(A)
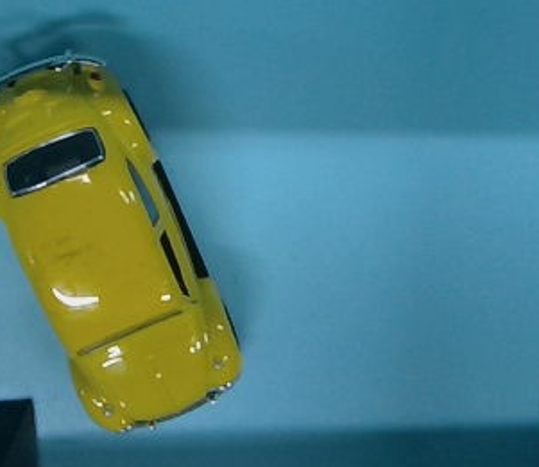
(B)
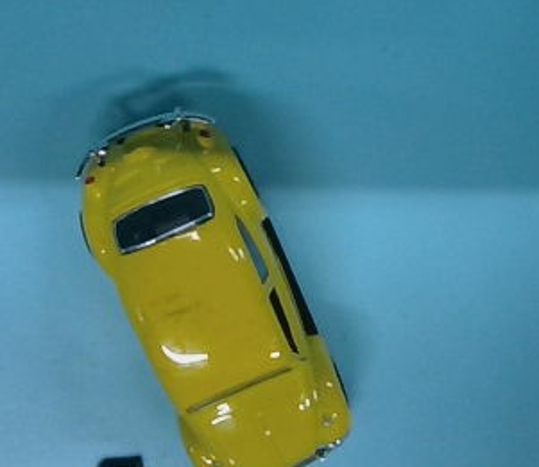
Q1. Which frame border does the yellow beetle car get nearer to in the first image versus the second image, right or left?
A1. left

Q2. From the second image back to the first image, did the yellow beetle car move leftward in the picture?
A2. yes

